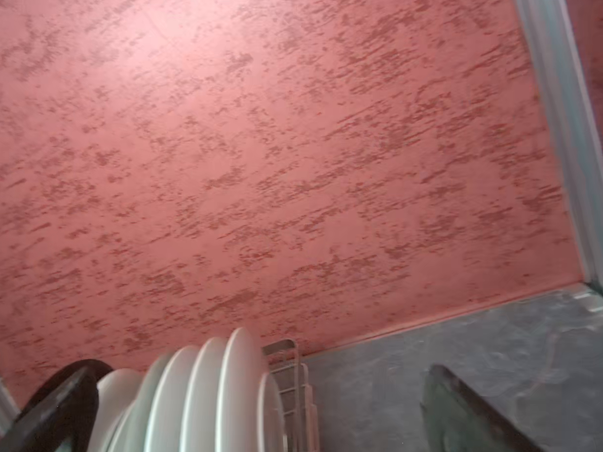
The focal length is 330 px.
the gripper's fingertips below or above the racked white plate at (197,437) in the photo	above
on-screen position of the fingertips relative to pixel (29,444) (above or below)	above
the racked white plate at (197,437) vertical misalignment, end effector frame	down 18.6 cm
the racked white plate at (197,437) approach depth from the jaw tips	9.2 cm
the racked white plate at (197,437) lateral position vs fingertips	left 4.3 cm
